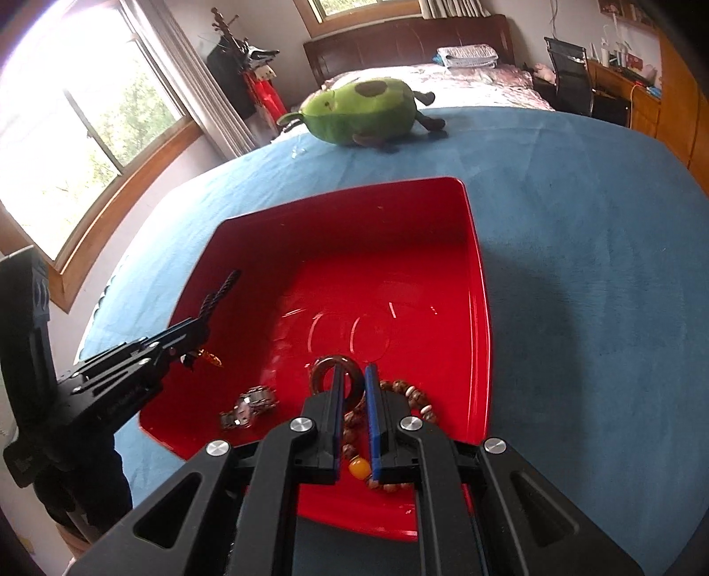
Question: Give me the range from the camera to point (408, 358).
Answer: Somewhere near 19 cm.

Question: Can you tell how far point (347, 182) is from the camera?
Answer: Roughly 34 cm.

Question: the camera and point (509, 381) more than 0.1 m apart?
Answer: yes

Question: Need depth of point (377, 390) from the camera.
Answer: About 10 cm.

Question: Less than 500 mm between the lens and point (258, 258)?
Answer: yes

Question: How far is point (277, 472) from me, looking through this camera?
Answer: It's roughly 6 cm from the lens.

